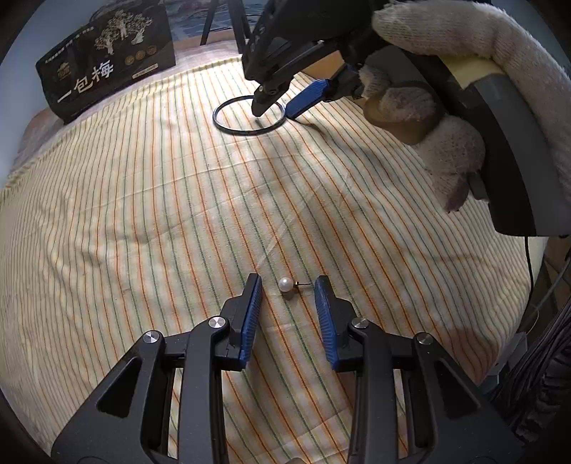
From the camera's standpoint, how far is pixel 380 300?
123mm

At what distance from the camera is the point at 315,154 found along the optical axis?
0.171 meters

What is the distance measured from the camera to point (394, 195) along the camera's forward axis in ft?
0.530

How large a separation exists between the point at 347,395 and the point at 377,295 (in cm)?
6.6

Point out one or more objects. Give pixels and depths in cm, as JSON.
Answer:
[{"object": "striped cloth", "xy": [143, 214], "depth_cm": 13.6}]

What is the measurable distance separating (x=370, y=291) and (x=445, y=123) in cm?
10.3

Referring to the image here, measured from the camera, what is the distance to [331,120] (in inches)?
7.69

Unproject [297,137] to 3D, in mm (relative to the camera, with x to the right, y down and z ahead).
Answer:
(10, -76, 179)

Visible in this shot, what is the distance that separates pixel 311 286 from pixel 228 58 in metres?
0.318

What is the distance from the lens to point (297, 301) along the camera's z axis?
0.121m

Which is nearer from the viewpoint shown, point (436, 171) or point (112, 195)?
point (436, 171)

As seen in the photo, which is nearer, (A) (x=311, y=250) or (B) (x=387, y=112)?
(B) (x=387, y=112)

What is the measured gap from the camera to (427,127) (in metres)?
0.067

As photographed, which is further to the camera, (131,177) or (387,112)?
(131,177)

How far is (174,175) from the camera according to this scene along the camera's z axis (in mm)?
153

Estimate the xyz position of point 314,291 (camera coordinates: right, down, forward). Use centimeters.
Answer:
(1.6, 3.7, 11.8)

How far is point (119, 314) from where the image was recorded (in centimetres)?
10.4

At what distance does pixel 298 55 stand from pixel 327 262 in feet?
0.413
